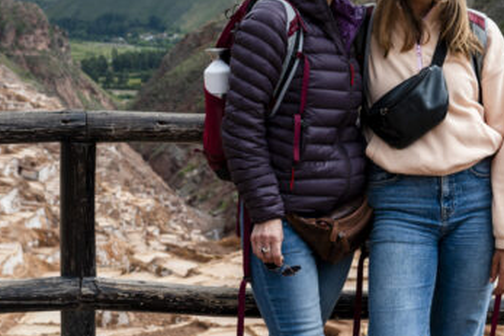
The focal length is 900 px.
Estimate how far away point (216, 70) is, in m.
2.572
